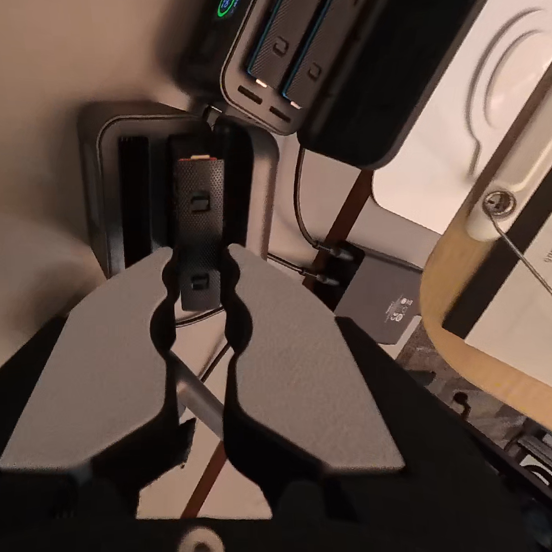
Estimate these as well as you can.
Prompt: From the camera's point of view, which is nearer: the battery at (197, 215) or point (18, 415)?
(A) point (18, 415)
(B) the battery at (197, 215)
Response: A

Prompt: Please tell me the depth of point (498, 183) as seen from the camera.
(A) 18.3cm
(B) 2.0cm
(C) 8.8cm
(D) 4.2cm
Response: A

Prompt: Estimate the camera's range to point (402, 459).
(A) 3.9cm
(B) 6.9cm
(C) 22.3cm
(D) 12.4cm
Response: B

